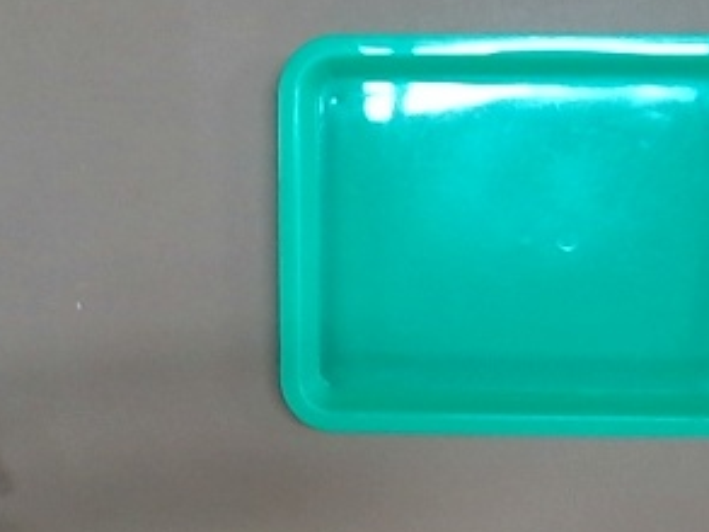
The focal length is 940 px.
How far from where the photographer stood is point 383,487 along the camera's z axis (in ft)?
2.194

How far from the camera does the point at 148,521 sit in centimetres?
68.1

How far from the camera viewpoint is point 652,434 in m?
0.628

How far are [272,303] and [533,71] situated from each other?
9.31 inches

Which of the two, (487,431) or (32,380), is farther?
(32,380)

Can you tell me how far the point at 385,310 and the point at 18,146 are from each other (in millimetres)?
281

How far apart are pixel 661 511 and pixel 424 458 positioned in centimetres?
17.5

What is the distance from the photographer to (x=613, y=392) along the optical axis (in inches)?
25.57

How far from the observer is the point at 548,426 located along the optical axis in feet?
2.069

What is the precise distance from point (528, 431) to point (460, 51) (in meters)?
0.256

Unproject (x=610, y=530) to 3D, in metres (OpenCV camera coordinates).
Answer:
(0.185, 0.192, 0.663)

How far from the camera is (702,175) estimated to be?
636 millimetres

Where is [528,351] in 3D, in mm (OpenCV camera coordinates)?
(122, 61, 654)

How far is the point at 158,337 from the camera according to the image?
0.666 m

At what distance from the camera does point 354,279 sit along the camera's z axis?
65.6 cm

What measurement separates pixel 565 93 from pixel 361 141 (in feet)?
0.458

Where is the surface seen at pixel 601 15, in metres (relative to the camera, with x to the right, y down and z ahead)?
(0.162, -0.164, 0.629)

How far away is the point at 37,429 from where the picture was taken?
0.678m

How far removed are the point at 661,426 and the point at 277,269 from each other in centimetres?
28.4
